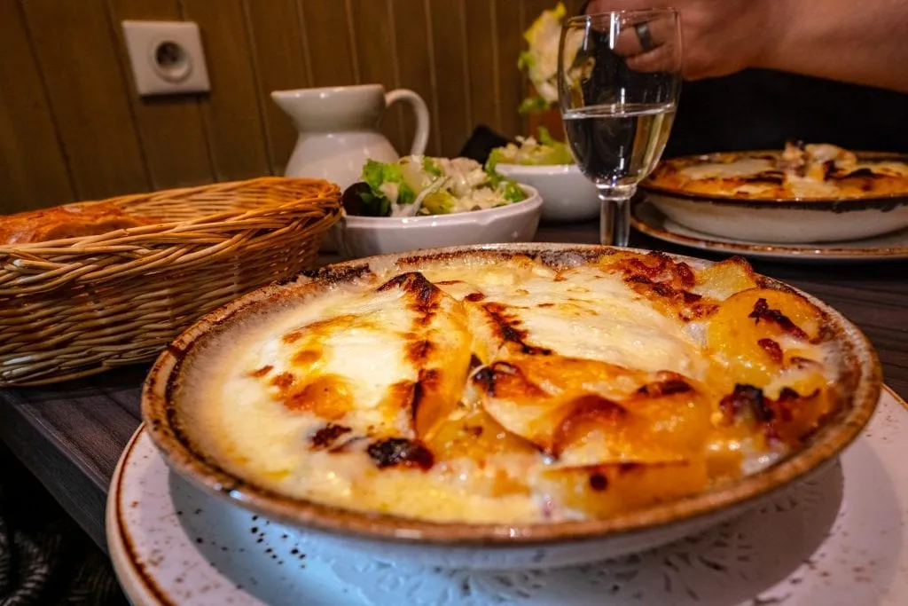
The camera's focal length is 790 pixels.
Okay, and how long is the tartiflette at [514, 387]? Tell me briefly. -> That's around 8.9 in.
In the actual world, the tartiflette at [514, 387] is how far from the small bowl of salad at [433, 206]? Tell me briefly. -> It comes to 10.2 in.
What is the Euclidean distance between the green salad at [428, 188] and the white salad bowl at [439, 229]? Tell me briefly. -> Estimated: 1.8 in.
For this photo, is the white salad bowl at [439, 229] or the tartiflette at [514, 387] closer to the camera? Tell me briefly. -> That would be the tartiflette.
